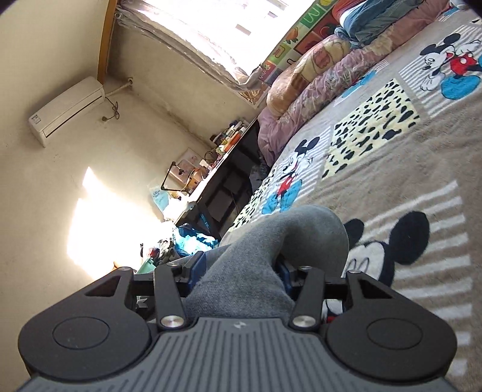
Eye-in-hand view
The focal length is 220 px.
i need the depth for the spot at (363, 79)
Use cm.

64.1cm.

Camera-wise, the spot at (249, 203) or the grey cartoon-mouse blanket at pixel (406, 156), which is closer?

The grey cartoon-mouse blanket at pixel (406, 156).

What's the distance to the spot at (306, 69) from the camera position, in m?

0.904m.

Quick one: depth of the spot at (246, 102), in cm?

163.0cm.

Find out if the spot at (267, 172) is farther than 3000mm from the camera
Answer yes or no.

No.

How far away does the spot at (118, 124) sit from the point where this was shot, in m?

1.807m.

